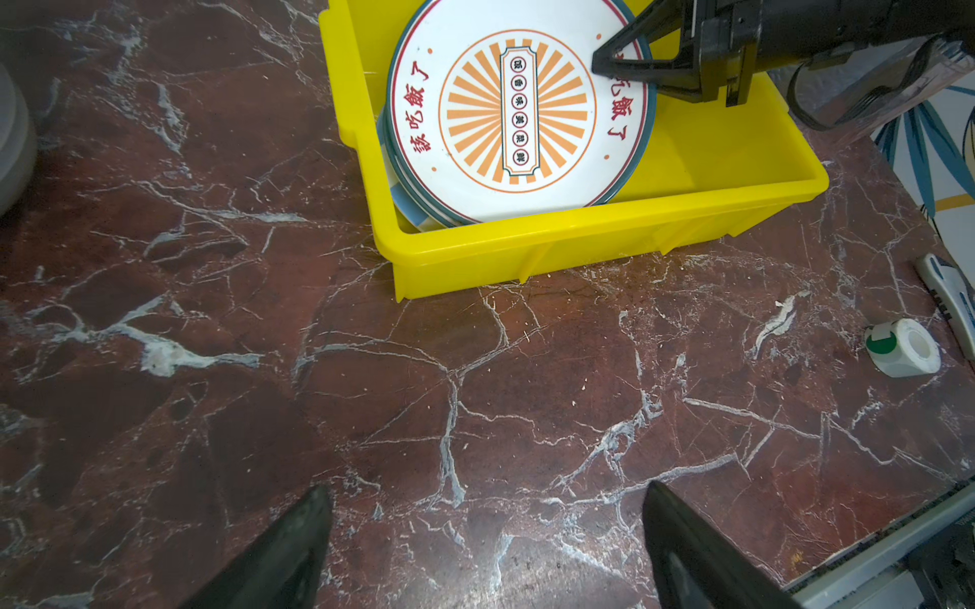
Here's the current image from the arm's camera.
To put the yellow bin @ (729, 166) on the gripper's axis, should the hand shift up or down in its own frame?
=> Move up.
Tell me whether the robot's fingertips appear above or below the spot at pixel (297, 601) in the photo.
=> In the photo, the robot's fingertips are above the spot at pixel (297, 601).
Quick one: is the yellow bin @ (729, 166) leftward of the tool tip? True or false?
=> False.
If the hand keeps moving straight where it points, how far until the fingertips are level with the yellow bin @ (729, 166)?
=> 0.302 m from the fingertips.
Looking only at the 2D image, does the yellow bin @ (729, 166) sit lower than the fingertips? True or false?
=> False.
